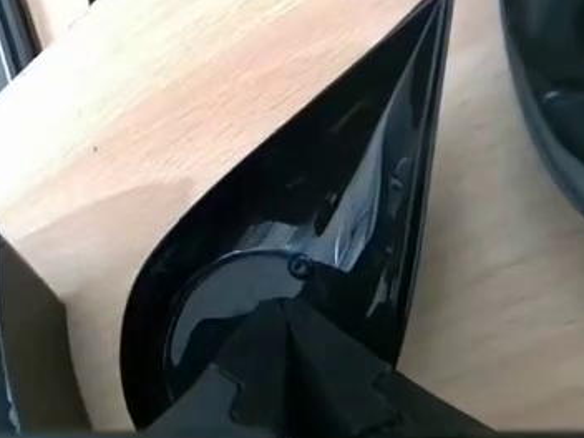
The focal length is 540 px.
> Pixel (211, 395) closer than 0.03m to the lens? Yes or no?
No
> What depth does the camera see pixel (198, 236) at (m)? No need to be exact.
Pixel (198, 236) sits about 0.11m away.
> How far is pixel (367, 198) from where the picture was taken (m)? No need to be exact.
Pixel (367, 198) sits about 0.10m away.
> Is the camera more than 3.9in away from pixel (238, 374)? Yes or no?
No
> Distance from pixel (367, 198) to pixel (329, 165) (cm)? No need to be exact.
Somewhere around 1cm.
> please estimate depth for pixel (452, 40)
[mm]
Looks like 108mm.
